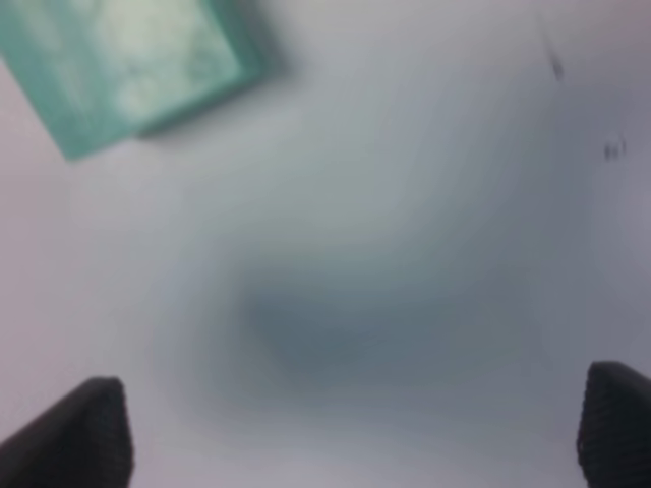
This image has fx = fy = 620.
what depth is the spot at (580, 341) at
Answer in cm. Use a full sentence.
=> The spot at (580, 341) is at a depth of 17.2 centimetres.
Range to the spot at (40, 255) (cm)? Use a full sentence.
=> The spot at (40, 255) is at a depth of 16.0 centimetres.
Please report the distance between the lens and the spot at (376, 60). Answer in cm. Use a full sentence.
=> From the lens, the spot at (376, 60) is about 14.9 centimetres away.
